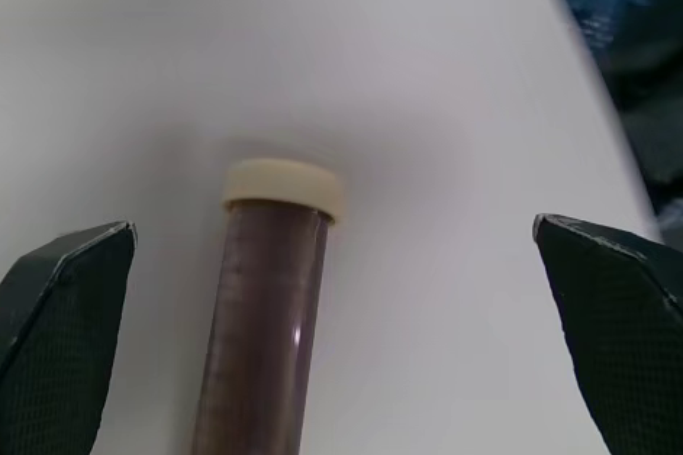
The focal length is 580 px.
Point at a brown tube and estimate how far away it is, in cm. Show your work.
Location: (251, 405)
Endpoints: (206, 366), (306, 380)
Size in pixels = sqrt((306 - 206)**2 + (380 - 366)**2) = 101 px
Actual size ~ 2.5 cm
Depth = focal length * actual size / size in pixels = 580 * 2.5 / 101 = 14.4 cm
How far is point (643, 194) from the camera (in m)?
0.190
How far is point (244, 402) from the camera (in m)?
0.140
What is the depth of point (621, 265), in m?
0.077
